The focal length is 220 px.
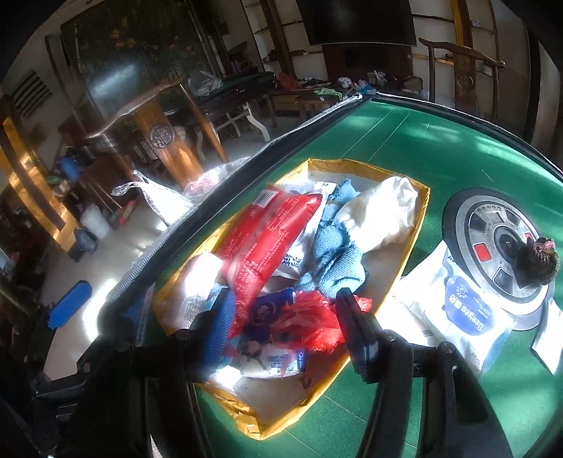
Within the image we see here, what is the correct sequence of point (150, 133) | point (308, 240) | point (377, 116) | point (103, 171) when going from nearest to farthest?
point (308, 240)
point (377, 116)
point (150, 133)
point (103, 171)

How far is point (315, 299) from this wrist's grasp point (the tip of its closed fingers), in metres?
0.024

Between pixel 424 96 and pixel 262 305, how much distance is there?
218.5cm

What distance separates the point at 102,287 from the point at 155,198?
146.3 cm

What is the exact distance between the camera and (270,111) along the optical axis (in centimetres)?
218.8

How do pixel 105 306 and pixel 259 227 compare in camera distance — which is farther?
pixel 105 306

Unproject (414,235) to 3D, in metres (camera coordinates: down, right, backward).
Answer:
(-0.003, 0.118, -0.168)

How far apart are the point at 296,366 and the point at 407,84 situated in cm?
234.0

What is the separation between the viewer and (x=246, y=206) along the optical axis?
21.3cm

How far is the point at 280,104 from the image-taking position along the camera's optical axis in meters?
2.274

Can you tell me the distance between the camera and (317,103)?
146.2cm

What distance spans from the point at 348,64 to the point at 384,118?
7.041 feet

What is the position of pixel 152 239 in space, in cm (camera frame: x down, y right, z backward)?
(0.5, -105.7, -153.7)

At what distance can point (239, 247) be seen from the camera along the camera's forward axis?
0.605 feet

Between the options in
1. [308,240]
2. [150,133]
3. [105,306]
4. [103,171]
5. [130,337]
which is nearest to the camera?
[130,337]

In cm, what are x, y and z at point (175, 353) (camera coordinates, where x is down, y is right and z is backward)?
(4.3, -4.0, -6.5)

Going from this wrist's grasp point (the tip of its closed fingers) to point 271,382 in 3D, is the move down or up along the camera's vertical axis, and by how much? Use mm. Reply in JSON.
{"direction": "down", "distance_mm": 83}

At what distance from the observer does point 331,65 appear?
1.852 meters

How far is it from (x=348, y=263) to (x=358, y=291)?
4.0 cm

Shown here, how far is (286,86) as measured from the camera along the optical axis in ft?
7.189

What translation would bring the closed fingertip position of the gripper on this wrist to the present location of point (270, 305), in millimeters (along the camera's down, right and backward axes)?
(18, -11, -40)

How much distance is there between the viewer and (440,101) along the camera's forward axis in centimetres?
133.1

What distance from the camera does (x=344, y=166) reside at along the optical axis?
265mm

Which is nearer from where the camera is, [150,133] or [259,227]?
[259,227]

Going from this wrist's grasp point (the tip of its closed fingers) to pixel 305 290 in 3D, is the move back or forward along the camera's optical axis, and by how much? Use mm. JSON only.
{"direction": "forward", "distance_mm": 40}

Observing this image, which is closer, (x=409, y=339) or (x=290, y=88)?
(x=409, y=339)

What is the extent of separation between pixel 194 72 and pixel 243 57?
76.1 centimetres
